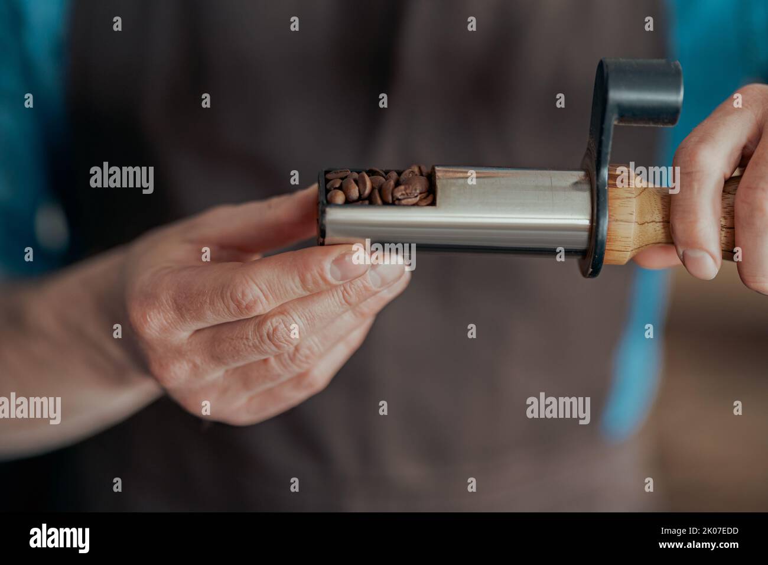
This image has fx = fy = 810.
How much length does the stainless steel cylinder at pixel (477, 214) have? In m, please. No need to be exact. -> 0.11 m
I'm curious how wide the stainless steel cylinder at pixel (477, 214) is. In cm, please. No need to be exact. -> 3 cm
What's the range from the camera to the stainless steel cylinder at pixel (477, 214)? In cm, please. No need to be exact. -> 34 cm
